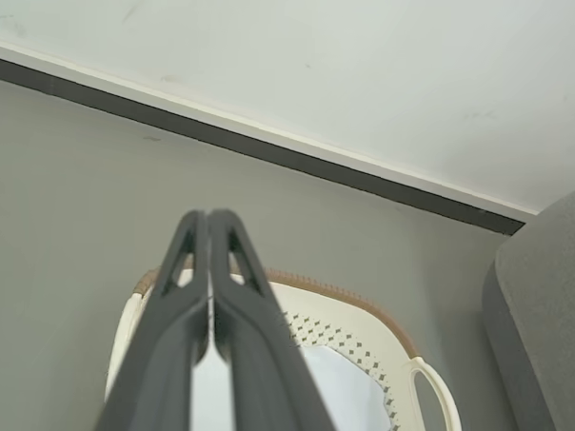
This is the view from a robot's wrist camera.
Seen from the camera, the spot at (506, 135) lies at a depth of 84.3 centimeters.
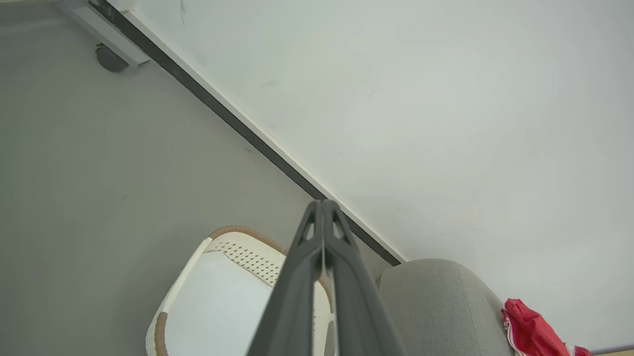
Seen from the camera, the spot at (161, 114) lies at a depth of 59.8 centimeters.
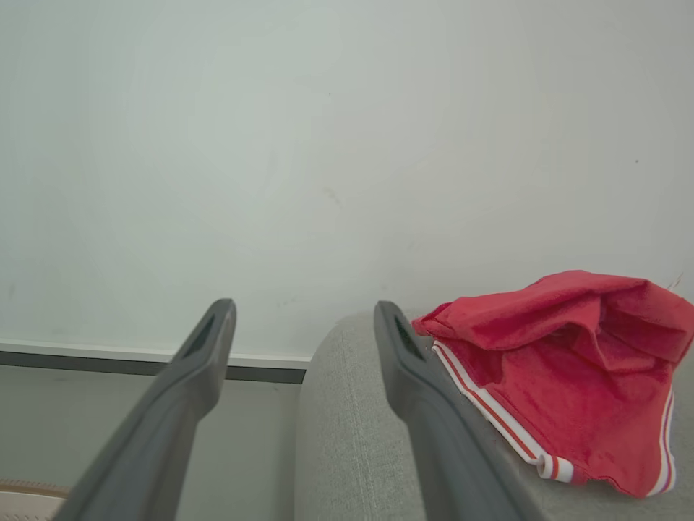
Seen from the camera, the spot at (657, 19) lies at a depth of 58.4 centimeters.
